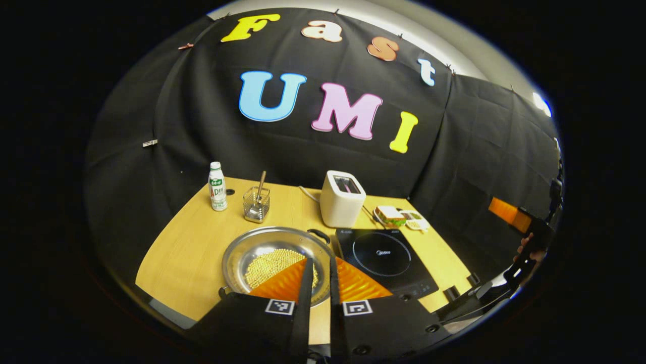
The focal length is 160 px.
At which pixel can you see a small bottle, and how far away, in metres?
(217,186), 0.478 metres

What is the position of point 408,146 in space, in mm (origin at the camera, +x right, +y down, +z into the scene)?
(572, -285, 939)

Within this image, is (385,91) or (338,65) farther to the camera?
(385,91)

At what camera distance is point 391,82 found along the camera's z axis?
709mm

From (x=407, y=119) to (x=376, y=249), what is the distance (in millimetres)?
883

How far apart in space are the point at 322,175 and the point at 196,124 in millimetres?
812

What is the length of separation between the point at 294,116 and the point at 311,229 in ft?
2.033

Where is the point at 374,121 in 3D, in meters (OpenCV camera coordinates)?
(0.302, -0.413, 0.825)

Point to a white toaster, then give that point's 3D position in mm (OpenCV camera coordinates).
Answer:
[342, 198], at (67, 53, 527)

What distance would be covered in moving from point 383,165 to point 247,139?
83.0 centimetres

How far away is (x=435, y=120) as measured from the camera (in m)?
0.867

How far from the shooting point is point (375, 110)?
79.4cm

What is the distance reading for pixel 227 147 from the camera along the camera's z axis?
73.7 centimetres

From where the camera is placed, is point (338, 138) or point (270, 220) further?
point (338, 138)

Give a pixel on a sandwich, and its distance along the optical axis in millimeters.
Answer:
(389,216), 615 millimeters

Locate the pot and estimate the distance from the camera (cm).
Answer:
(275, 258), 39.6 cm

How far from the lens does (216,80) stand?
0.530 metres

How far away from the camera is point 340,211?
0.552m

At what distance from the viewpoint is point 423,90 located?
2.458 ft

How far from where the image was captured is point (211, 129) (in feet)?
2.172

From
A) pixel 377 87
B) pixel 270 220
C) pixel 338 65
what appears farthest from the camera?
pixel 377 87

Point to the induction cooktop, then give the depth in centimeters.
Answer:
[383, 255], 40.9 centimeters

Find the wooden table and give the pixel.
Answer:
[186,247]
